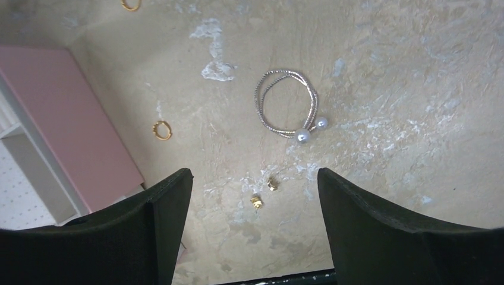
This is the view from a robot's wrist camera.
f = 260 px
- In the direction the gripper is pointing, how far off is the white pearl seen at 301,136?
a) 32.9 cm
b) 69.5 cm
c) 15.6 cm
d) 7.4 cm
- d
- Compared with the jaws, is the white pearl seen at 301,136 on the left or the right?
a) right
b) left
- a
